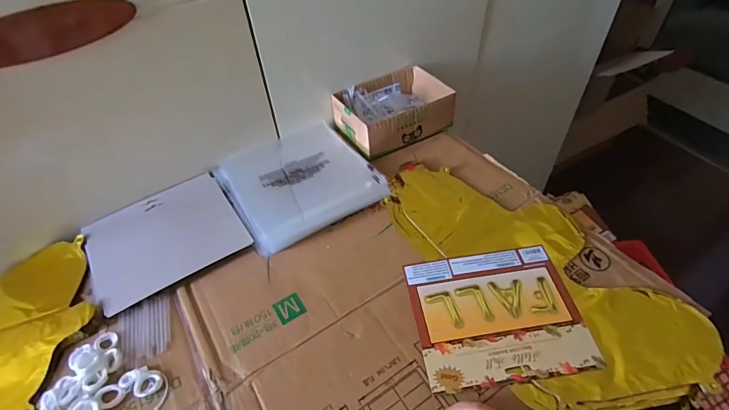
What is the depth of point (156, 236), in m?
0.56
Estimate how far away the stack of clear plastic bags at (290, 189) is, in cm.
63.8
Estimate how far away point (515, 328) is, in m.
0.47
